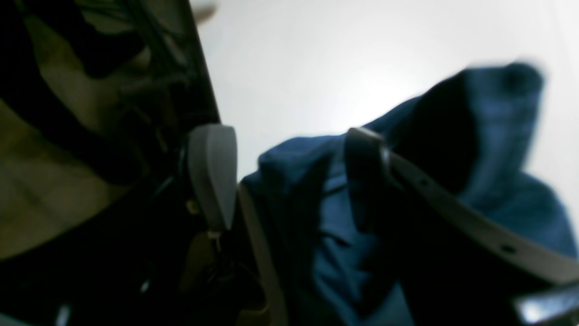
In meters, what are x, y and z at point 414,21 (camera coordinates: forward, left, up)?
(0.248, -0.125, 0.143)

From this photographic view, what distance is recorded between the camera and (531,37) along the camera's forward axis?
0.851 ft

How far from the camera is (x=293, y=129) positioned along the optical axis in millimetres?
207

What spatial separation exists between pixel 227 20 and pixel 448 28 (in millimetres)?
219

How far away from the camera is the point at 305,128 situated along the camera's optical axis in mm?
209

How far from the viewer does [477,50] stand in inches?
9.72

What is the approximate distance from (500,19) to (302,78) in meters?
0.23

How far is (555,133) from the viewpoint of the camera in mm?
233

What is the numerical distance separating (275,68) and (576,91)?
12.13 inches

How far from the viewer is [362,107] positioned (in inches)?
8.61

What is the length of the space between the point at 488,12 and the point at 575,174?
183 mm

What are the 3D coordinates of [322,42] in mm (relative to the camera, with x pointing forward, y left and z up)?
(232, -30, 113)

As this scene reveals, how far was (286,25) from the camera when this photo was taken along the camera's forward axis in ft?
0.76

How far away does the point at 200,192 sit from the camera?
3.36 inches

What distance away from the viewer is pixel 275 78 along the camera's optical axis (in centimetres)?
21.8

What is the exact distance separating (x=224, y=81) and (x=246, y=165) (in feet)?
0.25

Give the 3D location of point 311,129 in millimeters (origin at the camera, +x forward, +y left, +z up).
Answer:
(209, -18, 29)

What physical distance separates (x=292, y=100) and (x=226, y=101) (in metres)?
0.06
